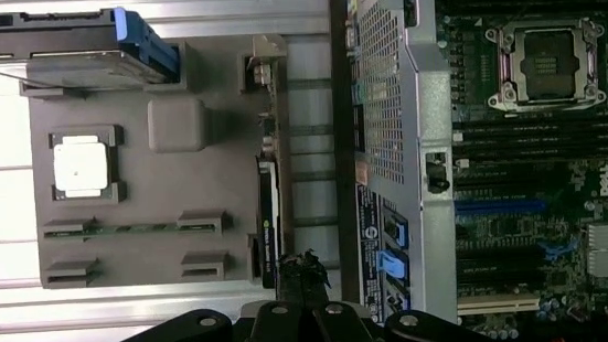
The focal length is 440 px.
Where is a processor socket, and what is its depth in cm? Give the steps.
Location: (546, 56)
Edges: (499, 67), (596, 64)
Size in the image = √((596 − 499)² + (67 − 64)²) = 97 px
Real size ≈ 8.3 cm
Depth = focal length × real size ÷ size in the image = 440 × 8.3 ÷ 97 = 37.6 cm
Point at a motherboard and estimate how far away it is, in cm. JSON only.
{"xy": [536, 32], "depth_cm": 35.7}
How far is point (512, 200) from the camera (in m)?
0.36
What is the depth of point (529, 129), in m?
0.36
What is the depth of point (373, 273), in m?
0.36
